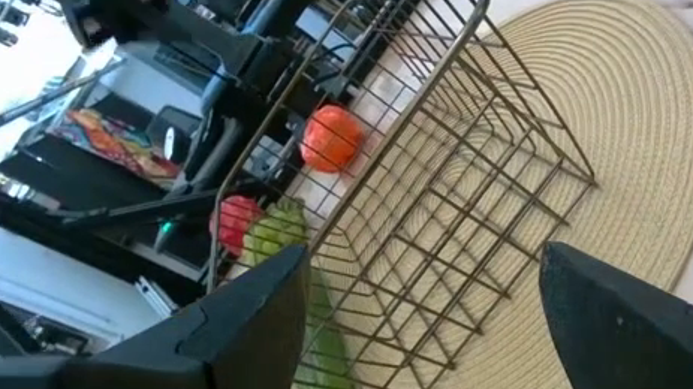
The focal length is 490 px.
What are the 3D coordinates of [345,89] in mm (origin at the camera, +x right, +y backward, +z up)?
(-1, -742, 161)

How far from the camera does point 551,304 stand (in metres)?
0.098

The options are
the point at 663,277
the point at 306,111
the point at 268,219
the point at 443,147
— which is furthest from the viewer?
the point at 306,111

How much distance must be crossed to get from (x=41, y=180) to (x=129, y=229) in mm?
3989

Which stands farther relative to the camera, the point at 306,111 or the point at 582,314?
the point at 306,111

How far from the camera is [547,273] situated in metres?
0.101

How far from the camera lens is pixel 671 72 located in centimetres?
24.8

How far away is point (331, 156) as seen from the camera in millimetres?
585

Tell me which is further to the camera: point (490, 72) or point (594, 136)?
point (490, 72)

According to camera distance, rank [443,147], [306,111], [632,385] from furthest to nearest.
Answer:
[306,111] > [443,147] > [632,385]

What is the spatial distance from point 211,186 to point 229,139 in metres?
0.120

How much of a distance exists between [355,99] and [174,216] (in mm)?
342

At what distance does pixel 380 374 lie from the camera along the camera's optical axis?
0.329m

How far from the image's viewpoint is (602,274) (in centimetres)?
8.4

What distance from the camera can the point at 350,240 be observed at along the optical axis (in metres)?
0.481

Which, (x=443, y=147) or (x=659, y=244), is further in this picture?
(x=443, y=147)

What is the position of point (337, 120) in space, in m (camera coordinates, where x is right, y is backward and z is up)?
(-0.009, -0.587, 0.089)

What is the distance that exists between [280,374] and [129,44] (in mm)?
498

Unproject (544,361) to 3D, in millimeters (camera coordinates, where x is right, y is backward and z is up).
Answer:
(95, -228, -80)

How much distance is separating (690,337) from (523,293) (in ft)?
0.684

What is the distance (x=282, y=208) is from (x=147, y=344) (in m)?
0.540

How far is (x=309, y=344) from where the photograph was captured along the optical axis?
36.8cm

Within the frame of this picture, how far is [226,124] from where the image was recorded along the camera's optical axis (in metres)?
1.285
